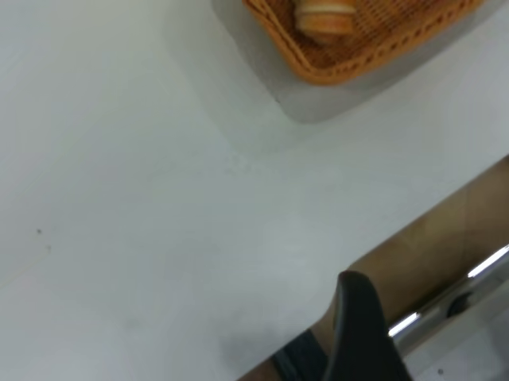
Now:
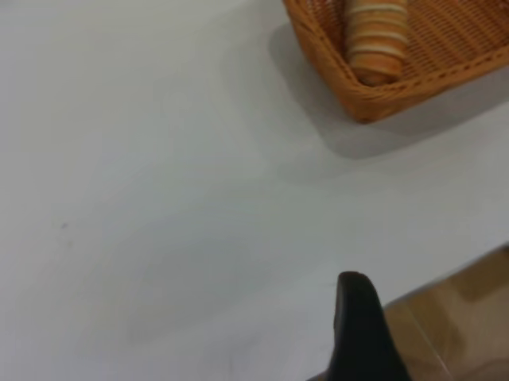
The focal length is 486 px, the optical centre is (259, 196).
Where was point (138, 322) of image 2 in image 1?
[132, 316]
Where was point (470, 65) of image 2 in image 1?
[421, 29]
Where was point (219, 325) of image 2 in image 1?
[207, 308]
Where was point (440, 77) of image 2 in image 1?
[391, 48]
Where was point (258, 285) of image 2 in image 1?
[237, 266]
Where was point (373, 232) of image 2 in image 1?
[337, 200]
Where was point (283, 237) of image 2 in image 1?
[254, 216]
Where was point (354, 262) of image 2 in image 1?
[322, 231]
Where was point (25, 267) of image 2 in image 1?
[12, 278]
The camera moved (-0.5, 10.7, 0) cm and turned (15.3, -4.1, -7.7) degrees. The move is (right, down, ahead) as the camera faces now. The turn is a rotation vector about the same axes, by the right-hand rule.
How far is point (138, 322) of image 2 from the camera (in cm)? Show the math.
In image 1: (132, 316)
Lens distortion: small
With the camera's turn undone = (132, 316) rotated by (-15.3, 4.1, 7.7) degrees = (132, 445)
Shift in y = 445 - 322 = 123 px
Pixels from centre = 445 - 196 = 249 px
Depth = (focal length * move down - pixels from centre * move ahead) / shift = (486 * 10.7 - 249 * 0) / 123 = (5200.2 - 0) / 123 = 5200.2 / 123 = 42.3 cm
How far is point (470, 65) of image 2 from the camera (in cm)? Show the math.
In image 1: (421, 29)
Lens distortion: small
With the camera's turn undone = (421, 29) rotated by (-15.3, 4.1, 7.7) degrees = (464, 187)
Shift in y = 187 - 65 = 122 px
Pixels from centre = 187 - 196 = -9 px
Depth = (focal length * move down - pixels from centre * move ahead) / shift = (486 * 10.7 - (-9) * 0) / 122 = (5200.2 - 0) / 122 = 5200.2 / 122 = 42.6 cm
